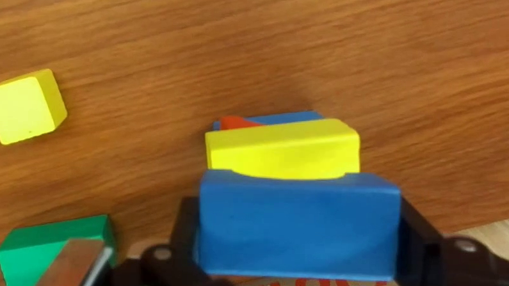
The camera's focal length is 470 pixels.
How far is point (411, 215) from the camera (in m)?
0.144
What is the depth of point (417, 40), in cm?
26.9
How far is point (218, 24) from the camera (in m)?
0.259
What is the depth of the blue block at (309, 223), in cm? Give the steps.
Physical size: about 6.1 cm
Edge pixels: (199, 220), (398, 227)
Size in pixels = sqrt((398 - 199)^2 + (227 - 220)^2) = 199 px
Depth = focal length * physical size / size in pixels = 470 * 6.1 / 199 = 14.4 cm
